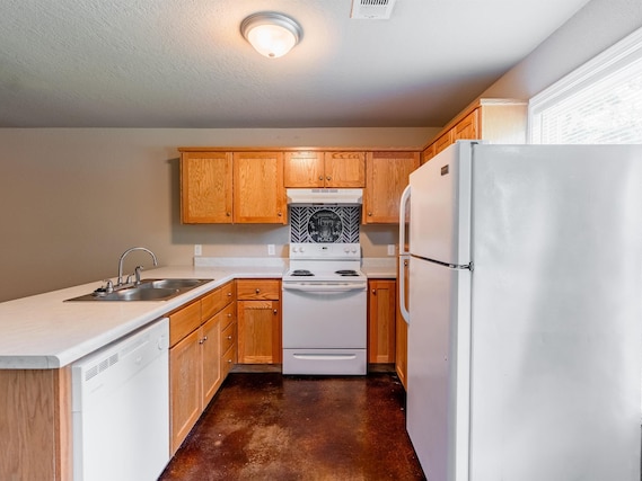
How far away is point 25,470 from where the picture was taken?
1.02m

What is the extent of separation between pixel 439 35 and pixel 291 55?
86 cm

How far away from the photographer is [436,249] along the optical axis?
137cm

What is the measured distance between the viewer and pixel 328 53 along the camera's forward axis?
1.92 meters

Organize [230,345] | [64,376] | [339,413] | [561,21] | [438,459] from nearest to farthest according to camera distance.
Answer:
[64,376]
[438,459]
[561,21]
[339,413]
[230,345]

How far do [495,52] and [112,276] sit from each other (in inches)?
154

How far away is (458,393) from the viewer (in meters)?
1.20

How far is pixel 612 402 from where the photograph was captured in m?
1.19

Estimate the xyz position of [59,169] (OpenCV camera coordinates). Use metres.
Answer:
(-2.77, -0.75, 3.37)

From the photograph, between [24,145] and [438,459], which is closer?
[438,459]

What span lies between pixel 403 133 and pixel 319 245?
148 cm

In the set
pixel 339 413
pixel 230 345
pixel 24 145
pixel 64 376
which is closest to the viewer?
pixel 64 376

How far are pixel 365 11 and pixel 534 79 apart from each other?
1138 mm

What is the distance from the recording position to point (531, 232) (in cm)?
118

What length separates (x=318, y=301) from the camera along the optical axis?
2.76 metres

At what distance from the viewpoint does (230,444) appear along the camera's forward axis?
1.91 metres

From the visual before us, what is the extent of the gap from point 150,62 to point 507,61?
2284 millimetres

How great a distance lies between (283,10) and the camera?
1555mm

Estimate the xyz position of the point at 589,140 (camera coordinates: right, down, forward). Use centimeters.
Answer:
(134, -50, 156)

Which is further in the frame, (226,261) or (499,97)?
(226,261)

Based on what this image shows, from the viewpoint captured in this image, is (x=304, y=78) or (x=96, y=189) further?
(x=96, y=189)

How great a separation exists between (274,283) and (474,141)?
2086 mm

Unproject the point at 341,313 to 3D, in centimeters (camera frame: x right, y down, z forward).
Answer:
(18, 64, 276)
